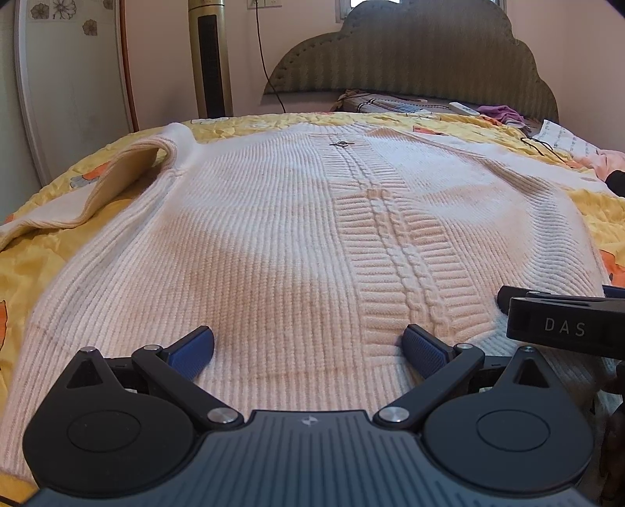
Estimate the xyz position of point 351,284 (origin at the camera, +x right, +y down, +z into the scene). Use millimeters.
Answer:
(25, 14, 170)

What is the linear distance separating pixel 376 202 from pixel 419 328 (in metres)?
0.15

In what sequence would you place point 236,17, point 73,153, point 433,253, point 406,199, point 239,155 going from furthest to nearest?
point 236,17, point 73,153, point 239,155, point 406,199, point 433,253

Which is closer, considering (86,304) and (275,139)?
(86,304)

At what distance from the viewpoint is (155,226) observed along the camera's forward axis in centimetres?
22.3

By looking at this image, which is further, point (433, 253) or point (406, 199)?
point (406, 199)

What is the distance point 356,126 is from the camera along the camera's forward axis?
490 millimetres

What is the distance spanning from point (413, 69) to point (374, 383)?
5.392 feet

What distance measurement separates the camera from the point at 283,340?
0.454ft

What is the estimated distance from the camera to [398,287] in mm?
168

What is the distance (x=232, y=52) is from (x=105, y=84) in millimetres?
639

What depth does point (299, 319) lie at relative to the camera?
0.15 metres

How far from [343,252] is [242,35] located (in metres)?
1.45

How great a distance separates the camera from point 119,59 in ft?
3.26

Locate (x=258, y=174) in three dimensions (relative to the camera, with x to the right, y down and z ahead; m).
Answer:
(-0.056, -0.096, 0.317)

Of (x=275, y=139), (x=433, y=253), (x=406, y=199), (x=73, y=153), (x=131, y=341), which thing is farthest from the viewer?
(x=73, y=153)

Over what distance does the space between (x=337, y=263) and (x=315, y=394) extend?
0.297 ft

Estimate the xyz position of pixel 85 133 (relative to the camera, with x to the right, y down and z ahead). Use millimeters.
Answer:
(-902, -517, 846)

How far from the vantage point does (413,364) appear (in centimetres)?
12.2

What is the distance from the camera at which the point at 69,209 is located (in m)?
0.28

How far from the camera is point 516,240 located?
0.21 m

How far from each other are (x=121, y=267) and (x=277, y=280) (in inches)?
4.48
